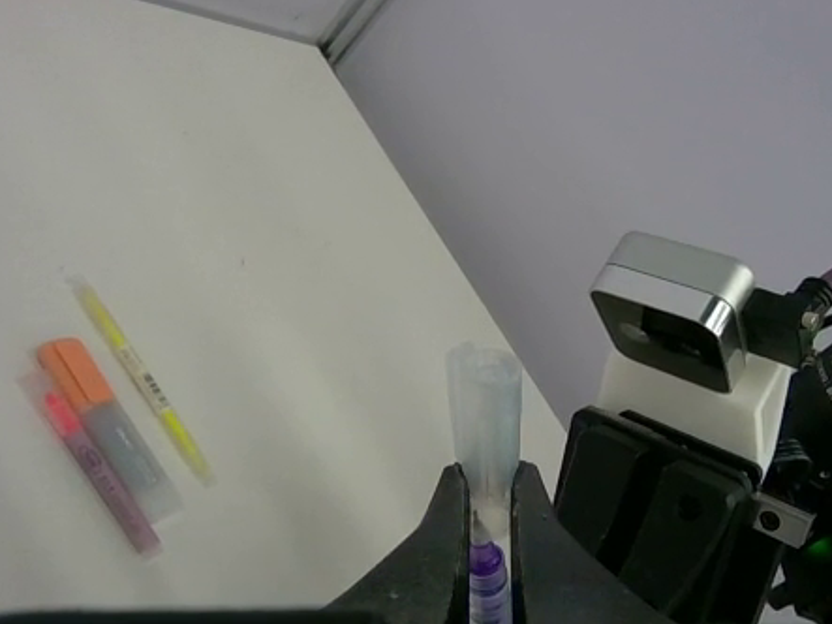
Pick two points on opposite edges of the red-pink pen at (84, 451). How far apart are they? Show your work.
True size ~ 11.8 cm
Opposite edges: (31, 375), (153, 551)
Apparent size = sqrt((153 - 31)**2 + (551 - 375)**2) = 214 px
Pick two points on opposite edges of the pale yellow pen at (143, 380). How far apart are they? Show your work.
True size ~ 15.2 cm
Opposite edges: (75, 278), (210, 481)
Apparent size = sqrt((210 - 75)**2 + (481 - 278)**2) = 244 px
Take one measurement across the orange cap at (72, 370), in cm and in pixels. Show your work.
True size ~ 4.2 cm
Opposite edges: (53, 340), (93, 404)
Apparent size = sqrt((93 - 53)**2 + (404 - 340)**2) = 75 px
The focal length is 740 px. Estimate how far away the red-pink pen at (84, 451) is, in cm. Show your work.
Depth = focal length * true size / apparent size = 740 * 11.8 / 214 = 40.8 cm
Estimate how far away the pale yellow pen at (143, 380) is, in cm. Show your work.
Depth = focal length * true size / apparent size = 740 * 15.2 / 244 = 46.1 cm
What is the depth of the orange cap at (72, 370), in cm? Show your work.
Depth = focal length * true size / apparent size = 740 * 4.2 / 75 = 41.4 cm
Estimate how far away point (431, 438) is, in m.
0.620
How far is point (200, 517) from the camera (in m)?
0.429
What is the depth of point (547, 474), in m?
0.716
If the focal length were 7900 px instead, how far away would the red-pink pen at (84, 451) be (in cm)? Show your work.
Depth = focal length * true size / apparent size = 7900 * 11.8 / 214 = 435.6 cm
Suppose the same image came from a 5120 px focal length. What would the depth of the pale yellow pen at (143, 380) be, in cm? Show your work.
Depth = focal length * true size / apparent size = 5120 * 15.2 / 244 = 319.0 cm
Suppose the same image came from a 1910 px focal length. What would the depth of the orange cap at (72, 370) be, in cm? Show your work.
Depth = focal length * true size / apparent size = 1910 * 4.2 / 75 = 107.0 cm
